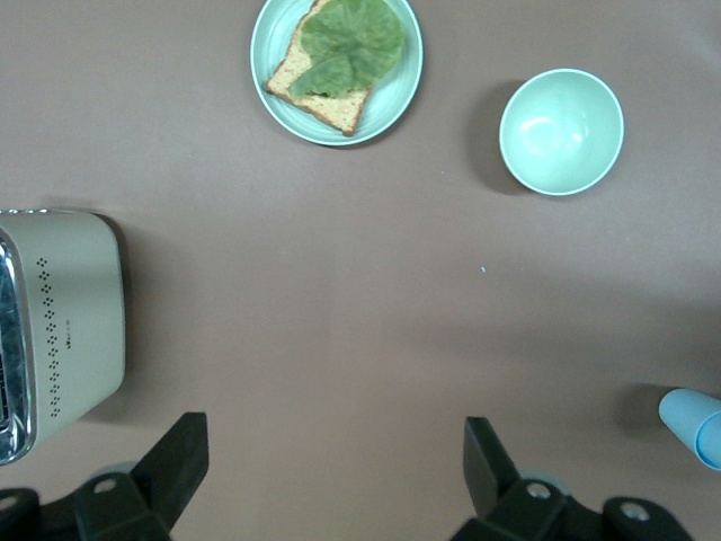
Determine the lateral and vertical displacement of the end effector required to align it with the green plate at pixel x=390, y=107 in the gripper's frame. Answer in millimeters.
Right: 41 millimeters, up: 231 millimeters
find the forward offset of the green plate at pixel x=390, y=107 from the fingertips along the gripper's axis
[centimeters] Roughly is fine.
About 38 centimeters
